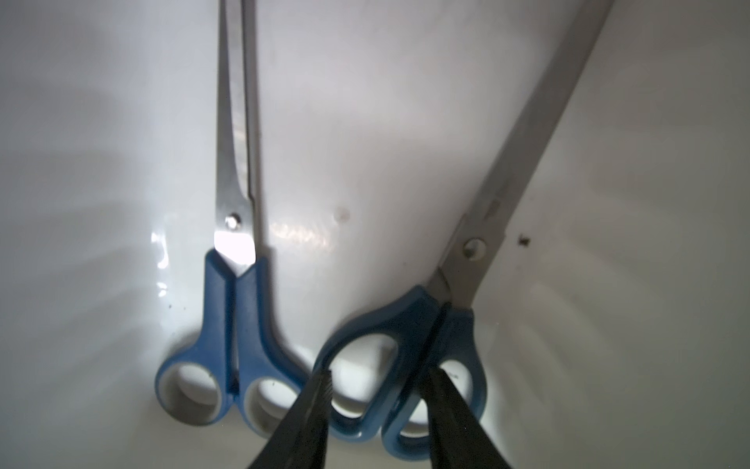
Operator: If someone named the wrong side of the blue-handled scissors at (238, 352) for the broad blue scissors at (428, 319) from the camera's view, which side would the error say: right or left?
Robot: Left
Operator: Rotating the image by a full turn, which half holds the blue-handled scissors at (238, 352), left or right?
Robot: Left
